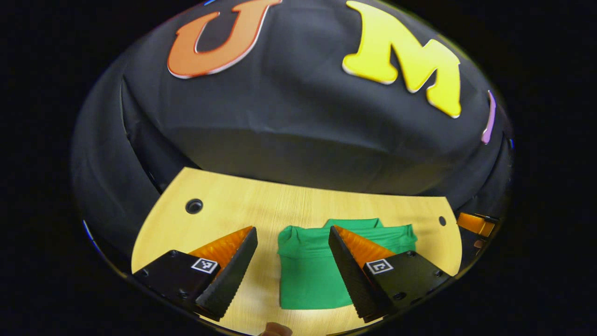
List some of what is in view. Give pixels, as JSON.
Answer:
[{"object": "green shirt", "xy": [305, 273]}, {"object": "light wooden table", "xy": [233, 212]}]

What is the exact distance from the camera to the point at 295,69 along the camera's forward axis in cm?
16.3

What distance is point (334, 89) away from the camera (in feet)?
0.588
